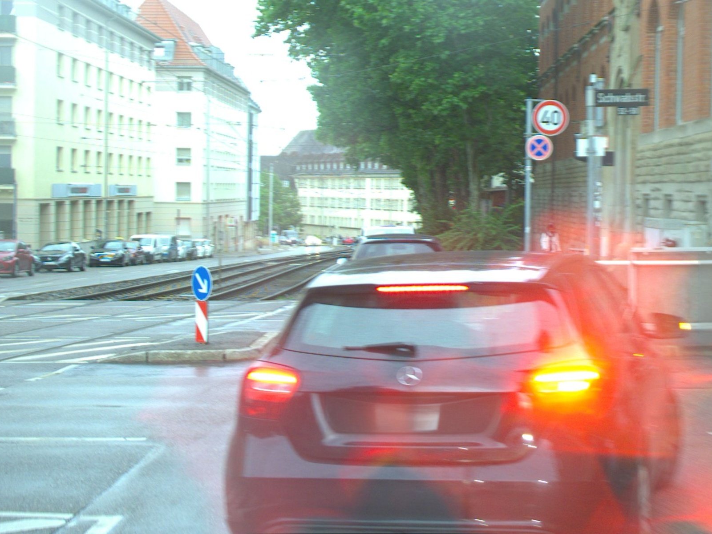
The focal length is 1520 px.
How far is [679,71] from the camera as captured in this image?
106 ft

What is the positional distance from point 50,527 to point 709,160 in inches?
864

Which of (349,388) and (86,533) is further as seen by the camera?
(86,533)

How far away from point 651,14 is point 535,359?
31325mm

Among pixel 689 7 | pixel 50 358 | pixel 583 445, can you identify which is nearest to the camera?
pixel 583 445

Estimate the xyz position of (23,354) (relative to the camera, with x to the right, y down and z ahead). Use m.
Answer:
(-4.09, 1.07, 18.79)

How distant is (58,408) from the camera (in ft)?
44.2

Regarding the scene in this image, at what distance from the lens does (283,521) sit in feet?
19.5

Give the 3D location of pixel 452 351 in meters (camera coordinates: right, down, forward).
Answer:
(0.37, 0.32, 5.83)

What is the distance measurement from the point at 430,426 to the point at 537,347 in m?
0.51

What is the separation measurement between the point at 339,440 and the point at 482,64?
146 ft

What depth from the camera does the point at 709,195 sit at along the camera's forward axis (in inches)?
1111

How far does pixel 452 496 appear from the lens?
19.0 feet

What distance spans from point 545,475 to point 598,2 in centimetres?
5350

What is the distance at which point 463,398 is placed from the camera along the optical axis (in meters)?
5.82

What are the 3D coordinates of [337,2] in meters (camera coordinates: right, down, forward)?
(-0.66, -9.47, 54.92)

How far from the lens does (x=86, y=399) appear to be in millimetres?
13927

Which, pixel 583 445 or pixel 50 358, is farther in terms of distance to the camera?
pixel 50 358

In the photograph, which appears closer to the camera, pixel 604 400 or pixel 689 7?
pixel 604 400

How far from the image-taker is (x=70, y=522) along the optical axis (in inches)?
324

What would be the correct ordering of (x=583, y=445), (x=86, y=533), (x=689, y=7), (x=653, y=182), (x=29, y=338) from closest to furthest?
(x=583, y=445) → (x=86, y=533) → (x=29, y=338) → (x=689, y=7) → (x=653, y=182)

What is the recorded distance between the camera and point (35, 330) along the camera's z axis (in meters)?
23.2

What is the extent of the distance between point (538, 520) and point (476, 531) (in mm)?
247
